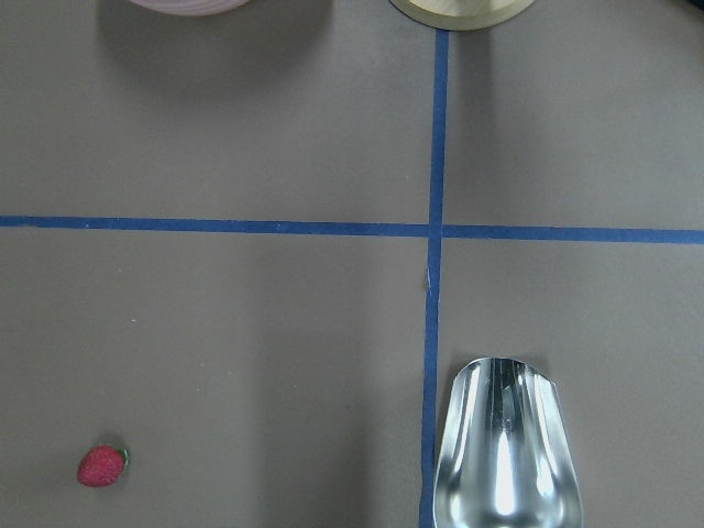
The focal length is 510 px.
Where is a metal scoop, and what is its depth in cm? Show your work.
Pixel: (504, 475)
Edge pixels: (442, 443), (567, 443)
Span in pixels = 567 - 442 = 125 px
Real span ~ 8.6 cm
Depth = focal length * real span / span in pixels = 510 * 8.6 / 125 = 35.1 cm
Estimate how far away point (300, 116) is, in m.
0.408
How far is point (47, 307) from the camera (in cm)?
42.6
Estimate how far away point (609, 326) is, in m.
0.372
